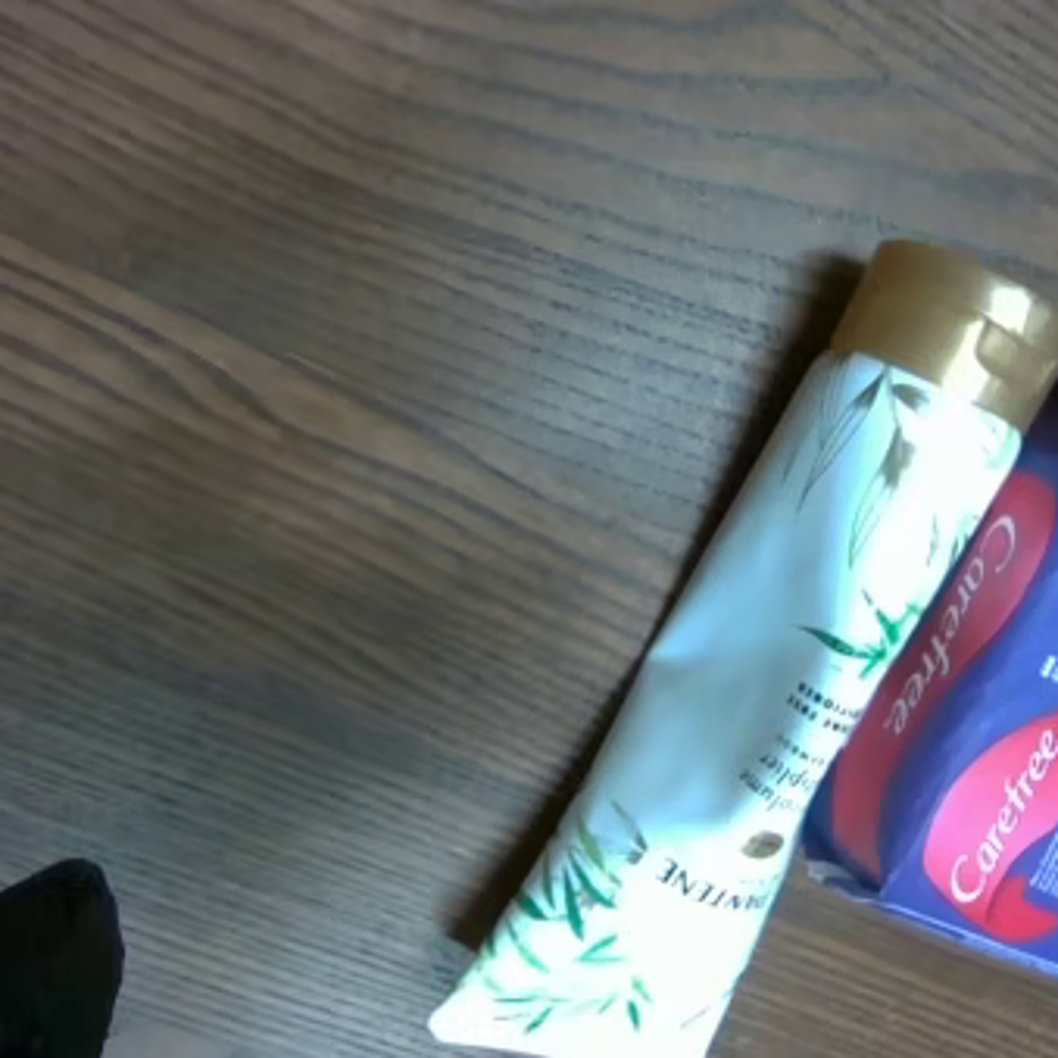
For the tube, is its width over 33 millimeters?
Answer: yes
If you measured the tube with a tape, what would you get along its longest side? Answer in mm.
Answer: At full length, the tube measures close to 204 millimeters.
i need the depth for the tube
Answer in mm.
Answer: The z-distance from the camera to the tube is 231 millimeters.
